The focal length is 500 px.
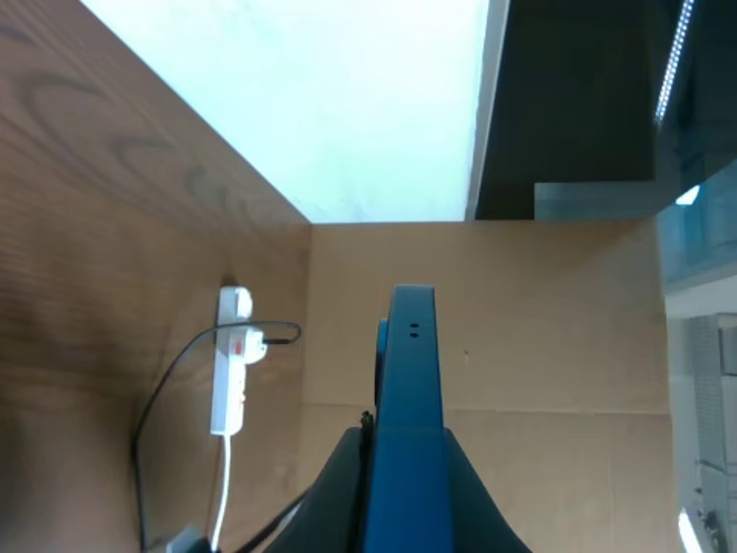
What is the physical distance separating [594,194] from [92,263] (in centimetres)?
96.8

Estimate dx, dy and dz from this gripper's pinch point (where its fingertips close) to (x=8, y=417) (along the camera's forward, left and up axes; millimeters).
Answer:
(291, 273, -71)

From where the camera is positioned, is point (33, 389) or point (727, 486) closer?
point (33, 389)

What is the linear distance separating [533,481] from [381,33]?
0.882 meters

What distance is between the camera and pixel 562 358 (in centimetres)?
100.6

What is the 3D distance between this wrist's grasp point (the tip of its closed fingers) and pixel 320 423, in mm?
1054

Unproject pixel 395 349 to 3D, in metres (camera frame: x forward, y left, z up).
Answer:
(0.101, -0.006, -0.015)

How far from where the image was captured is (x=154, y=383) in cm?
57.3

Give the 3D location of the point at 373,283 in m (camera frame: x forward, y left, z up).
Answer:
(1.130, -0.014, -0.016)

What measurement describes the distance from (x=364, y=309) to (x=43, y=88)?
2.572ft

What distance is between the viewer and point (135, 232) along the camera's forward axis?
21.27 inches

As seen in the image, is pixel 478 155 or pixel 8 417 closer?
pixel 8 417

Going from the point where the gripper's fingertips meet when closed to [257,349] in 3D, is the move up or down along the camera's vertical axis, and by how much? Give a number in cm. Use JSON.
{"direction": "down", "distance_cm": 7.0}

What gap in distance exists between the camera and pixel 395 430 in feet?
0.267

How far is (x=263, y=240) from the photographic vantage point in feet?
2.944

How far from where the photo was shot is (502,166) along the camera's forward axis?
1.010 metres

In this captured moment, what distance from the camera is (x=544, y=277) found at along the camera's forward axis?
1038 millimetres

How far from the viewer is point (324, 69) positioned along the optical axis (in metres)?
0.540

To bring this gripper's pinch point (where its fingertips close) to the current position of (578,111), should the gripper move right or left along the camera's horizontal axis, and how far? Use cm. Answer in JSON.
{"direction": "right", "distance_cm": 37.1}

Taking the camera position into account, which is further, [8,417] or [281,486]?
[281,486]

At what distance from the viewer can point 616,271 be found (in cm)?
100.5

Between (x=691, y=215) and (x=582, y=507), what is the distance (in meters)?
2.840

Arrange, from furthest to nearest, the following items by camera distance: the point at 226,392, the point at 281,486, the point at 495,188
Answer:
the point at 495,188
the point at 281,486
the point at 226,392

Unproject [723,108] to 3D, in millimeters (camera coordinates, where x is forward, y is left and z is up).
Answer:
(2318, -1744, 826)

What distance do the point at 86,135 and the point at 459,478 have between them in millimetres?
501

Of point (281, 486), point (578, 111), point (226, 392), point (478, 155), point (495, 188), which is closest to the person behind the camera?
point (226, 392)

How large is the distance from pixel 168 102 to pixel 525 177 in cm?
71.2
